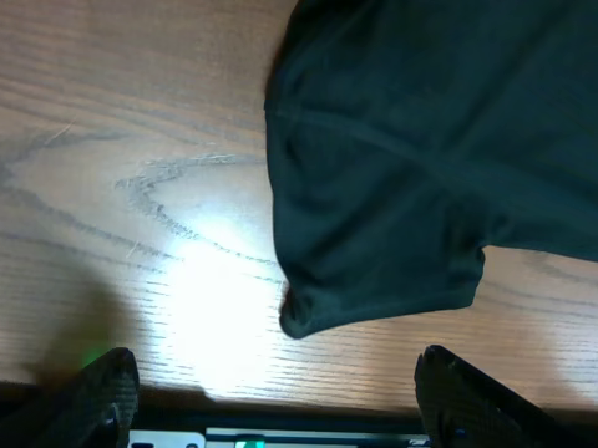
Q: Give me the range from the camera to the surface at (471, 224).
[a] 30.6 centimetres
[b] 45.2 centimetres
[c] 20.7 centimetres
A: [a] 30.6 centimetres
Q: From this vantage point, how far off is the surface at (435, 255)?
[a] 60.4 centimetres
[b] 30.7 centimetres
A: [b] 30.7 centimetres
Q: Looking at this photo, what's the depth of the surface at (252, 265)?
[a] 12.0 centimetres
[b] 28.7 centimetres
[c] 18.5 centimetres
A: [b] 28.7 centimetres
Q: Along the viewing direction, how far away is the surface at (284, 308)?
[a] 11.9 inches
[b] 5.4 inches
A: [a] 11.9 inches
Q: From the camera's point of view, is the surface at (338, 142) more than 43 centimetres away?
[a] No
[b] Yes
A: [a] No
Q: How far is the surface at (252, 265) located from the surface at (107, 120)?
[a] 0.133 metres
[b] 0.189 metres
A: [a] 0.133 metres
